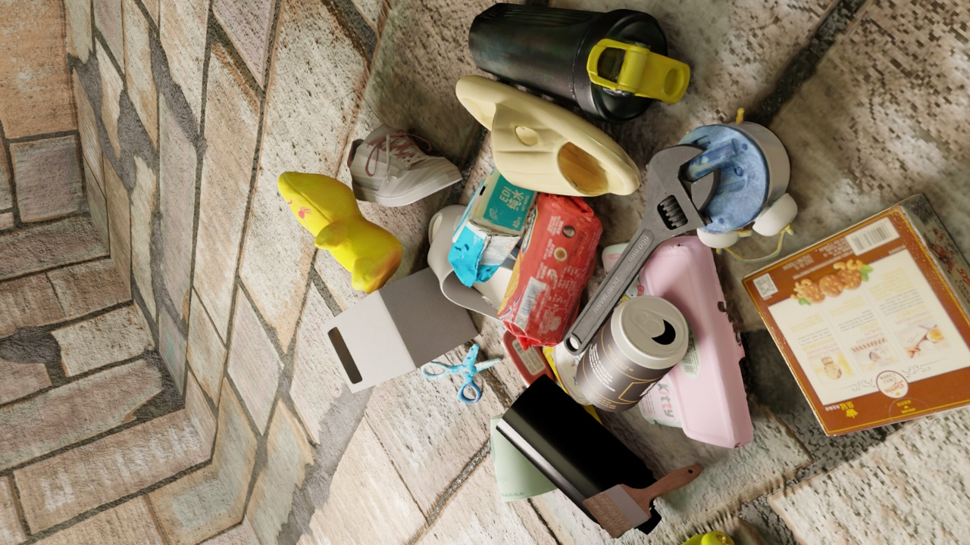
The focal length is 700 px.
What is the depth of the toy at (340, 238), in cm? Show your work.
Opposite edges: (285, 171), (385, 283)
Actual span across the line of sight ≈ 20.5 cm
Apparent span = √((385 - 285)² + (283 - 171)²) = 150 px
Depth = focal length · actual span / apparent span = 700 · 20.5 / 150 = 95.7 cm
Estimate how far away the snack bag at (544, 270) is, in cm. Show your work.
Opposite edges: (578, 197), (526, 348)
Actual span across the line of sight ≈ 16.9 cm
Apparent span = √((578 - 526)² + (348 - 197)²) = 160 px
Depth = focal length · actual span / apparent span = 700 · 16.9 / 160 = 73.9 cm
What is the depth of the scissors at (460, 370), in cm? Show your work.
Opposite edges: (423, 365), (480, 399)
Actual span across the line of sight ≈ 9.3 cm
Apparent span = √((480 - 423)² + (399 - 365)²) = 66 px
Depth = focal length · actual span / apparent span = 700 · 9.3 / 66 = 98.6 cm
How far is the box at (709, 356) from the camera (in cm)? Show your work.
Opposite edges: (677, 236), (701, 442)
Actual span across the line of sight ≈ 20.4 cm
Apparent span = √((701 - 677)² + (442 - 236)²) = 207 px
Depth = focal length · actual span / apparent span = 700 · 20.4 / 207 = 69.0 cm
